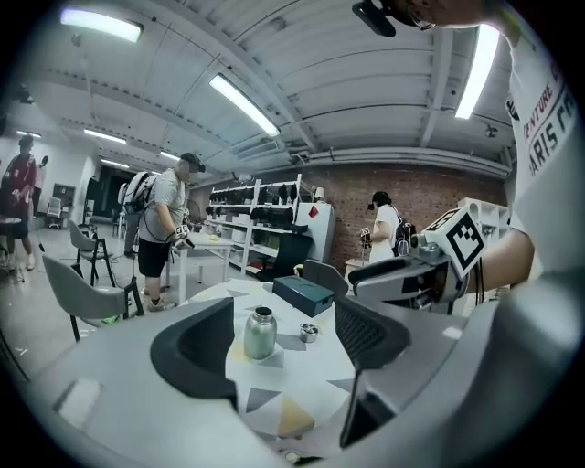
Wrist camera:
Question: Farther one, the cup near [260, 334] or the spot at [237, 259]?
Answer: spot at [237, 259]

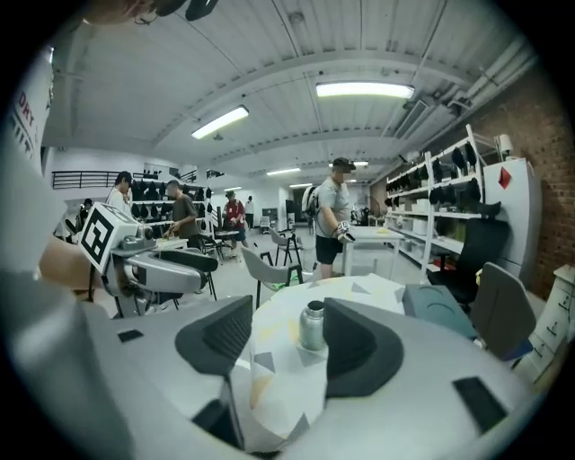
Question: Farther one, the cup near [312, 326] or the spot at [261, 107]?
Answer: spot at [261, 107]

